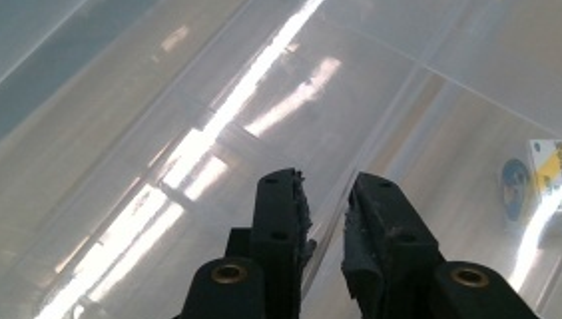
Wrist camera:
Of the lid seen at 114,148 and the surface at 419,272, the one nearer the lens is the surface at 419,272.
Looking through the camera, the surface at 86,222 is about 294mm away.
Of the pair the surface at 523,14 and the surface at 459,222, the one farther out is the surface at 523,14.
